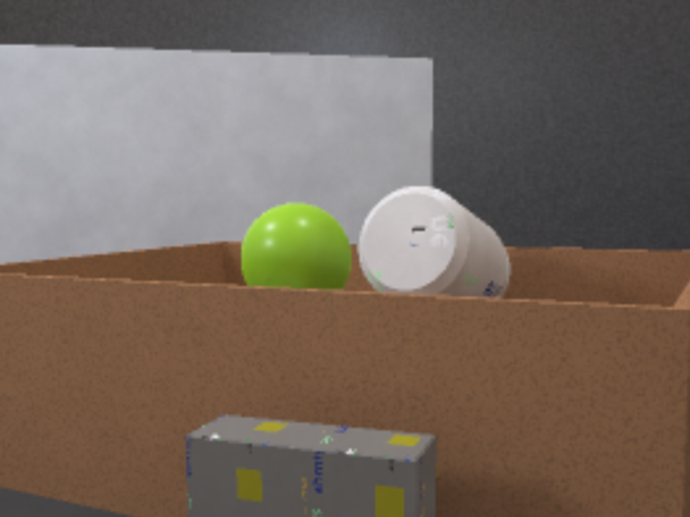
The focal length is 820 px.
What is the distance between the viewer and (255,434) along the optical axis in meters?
0.301

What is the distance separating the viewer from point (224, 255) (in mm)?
724

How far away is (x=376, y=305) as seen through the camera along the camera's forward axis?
341mm

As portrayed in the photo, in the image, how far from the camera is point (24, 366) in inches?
17.06

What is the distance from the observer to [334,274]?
539 millimetres

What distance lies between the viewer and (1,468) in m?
0.448

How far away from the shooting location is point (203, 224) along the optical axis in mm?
1149
